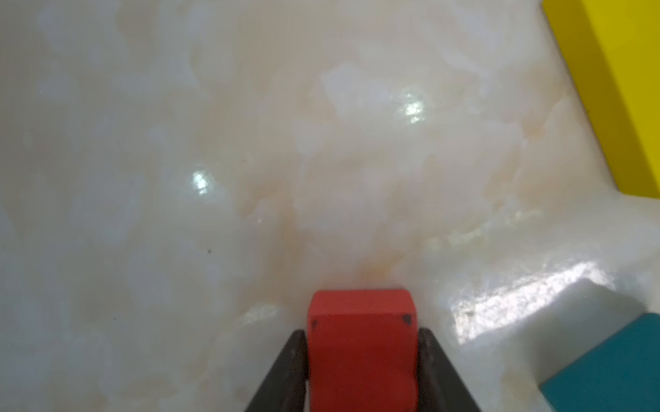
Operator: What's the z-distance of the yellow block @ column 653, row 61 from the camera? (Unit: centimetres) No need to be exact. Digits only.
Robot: 7
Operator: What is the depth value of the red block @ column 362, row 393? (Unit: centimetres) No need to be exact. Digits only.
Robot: 8
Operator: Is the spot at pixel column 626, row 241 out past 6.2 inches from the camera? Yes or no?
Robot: No.
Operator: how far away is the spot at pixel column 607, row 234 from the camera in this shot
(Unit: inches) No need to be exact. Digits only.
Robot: 3
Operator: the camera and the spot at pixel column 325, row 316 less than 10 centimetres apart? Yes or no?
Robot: Yes.
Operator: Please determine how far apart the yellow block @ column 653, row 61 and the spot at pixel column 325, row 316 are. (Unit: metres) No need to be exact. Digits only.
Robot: 0.10
